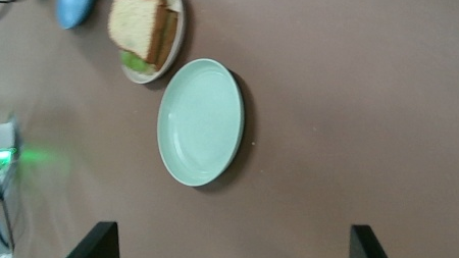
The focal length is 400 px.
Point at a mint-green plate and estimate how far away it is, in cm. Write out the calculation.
Pixel: (201, 110)
Opposite edges: (200, 59), (200, 185)
Size in the image = 185 - 59 = 126 px
True size ≈ 19.9 cm
Depth = focal length * true size / size in the image = 400 * 19.9 / 126 = 63.2 cm
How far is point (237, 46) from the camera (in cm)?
61.9
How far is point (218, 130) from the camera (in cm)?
61.0
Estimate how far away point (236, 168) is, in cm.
58.2
